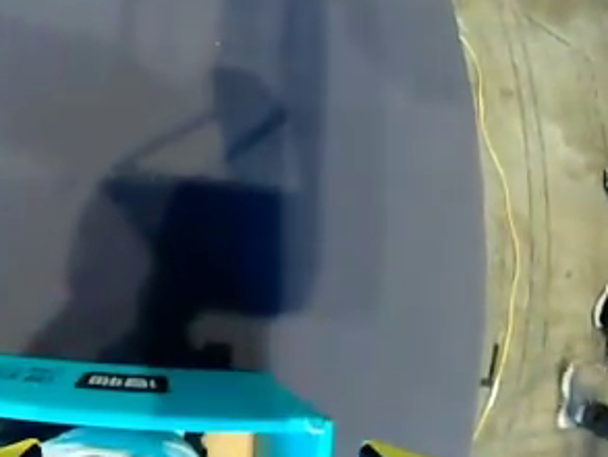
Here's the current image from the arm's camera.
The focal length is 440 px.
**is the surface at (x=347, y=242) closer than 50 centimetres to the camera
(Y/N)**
Y

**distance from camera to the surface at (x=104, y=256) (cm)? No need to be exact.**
31 centimetres

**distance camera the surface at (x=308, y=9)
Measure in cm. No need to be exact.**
41 centimetres

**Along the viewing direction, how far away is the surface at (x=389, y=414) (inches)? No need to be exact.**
15 inches

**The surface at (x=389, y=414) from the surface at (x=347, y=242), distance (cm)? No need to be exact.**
16 centimetres

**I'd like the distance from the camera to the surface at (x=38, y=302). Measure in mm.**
291 millimetres

